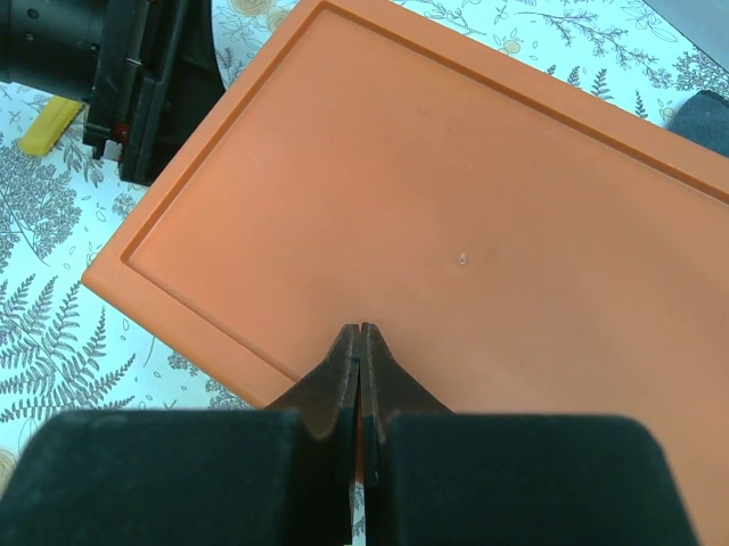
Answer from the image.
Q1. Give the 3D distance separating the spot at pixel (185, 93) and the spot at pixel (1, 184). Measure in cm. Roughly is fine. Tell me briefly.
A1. Roughly 24 centimeters in a straight line.

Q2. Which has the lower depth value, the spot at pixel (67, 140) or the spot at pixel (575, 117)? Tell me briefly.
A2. The spot at pixel (575, 117), it seems.

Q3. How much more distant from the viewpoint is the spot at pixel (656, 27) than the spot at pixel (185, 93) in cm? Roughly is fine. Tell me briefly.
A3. Around 13 centimeters, I think.

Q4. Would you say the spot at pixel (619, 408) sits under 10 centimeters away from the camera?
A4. No.

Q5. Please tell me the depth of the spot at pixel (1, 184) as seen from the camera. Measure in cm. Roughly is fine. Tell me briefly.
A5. About 34 centimeters from the camera.

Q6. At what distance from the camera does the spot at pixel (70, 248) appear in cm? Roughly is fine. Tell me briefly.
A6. Close to 33 centimeters.

